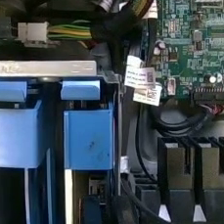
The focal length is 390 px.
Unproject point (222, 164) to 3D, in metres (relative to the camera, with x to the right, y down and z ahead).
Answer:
(0.065, 0.031, 0.239)

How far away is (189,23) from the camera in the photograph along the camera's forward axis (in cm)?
29.9

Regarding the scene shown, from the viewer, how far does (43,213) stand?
214 mm

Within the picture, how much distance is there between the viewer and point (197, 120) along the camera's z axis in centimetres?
30.6

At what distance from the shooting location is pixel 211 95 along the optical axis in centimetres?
30.5

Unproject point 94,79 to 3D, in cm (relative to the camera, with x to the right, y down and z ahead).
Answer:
(-0.8, -1.4, 16.6)

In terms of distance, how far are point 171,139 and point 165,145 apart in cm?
1.6

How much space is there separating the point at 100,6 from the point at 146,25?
0.07 meters

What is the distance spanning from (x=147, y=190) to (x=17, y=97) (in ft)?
0.37

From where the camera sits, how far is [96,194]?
0.18m

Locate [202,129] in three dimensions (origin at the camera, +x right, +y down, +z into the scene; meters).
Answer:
(0.071, 0.013, 0.315)

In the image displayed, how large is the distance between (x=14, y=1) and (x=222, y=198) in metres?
0.17

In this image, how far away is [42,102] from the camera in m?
0.17

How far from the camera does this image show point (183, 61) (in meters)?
0.30

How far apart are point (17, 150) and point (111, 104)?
46 millimetres

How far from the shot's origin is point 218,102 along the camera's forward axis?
1.003 feet

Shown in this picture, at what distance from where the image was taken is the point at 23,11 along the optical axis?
225mm
